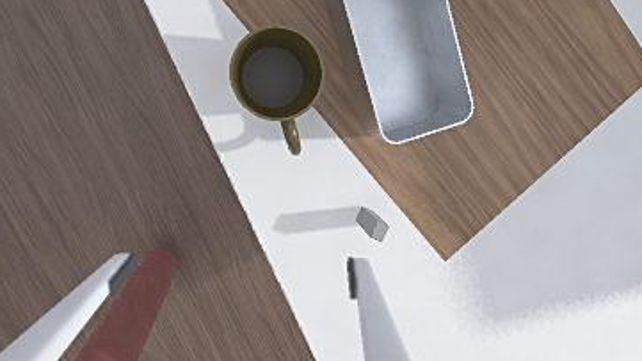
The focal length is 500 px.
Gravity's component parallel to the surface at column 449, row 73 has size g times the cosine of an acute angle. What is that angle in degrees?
0°

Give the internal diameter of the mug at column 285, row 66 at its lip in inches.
2.8 inches

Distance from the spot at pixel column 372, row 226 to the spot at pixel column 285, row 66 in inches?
7.0 inches

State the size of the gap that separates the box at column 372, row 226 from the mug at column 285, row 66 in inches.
3.7 inches

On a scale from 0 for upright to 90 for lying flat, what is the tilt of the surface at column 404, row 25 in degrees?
90°

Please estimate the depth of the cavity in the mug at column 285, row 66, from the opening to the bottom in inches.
3.6 inches

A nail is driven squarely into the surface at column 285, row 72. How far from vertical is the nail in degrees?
0°

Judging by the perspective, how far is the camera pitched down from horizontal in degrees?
78°

